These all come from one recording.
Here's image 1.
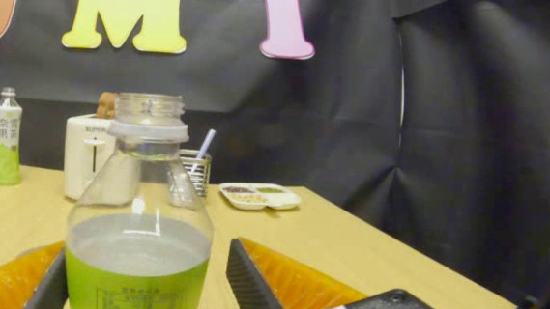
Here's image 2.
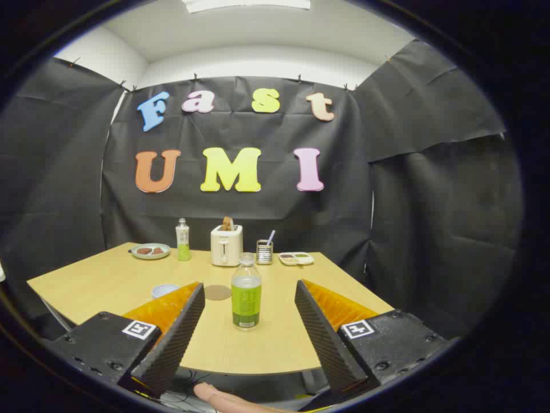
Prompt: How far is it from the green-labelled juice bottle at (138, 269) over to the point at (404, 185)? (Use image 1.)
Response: 98.8 cm

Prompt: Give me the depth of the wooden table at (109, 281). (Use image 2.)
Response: 36.8 cm

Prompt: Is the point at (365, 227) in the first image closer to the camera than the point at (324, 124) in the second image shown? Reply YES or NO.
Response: YES

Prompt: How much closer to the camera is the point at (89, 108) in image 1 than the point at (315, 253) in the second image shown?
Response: 38.3 cm

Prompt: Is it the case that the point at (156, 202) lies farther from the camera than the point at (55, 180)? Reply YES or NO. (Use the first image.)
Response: NO

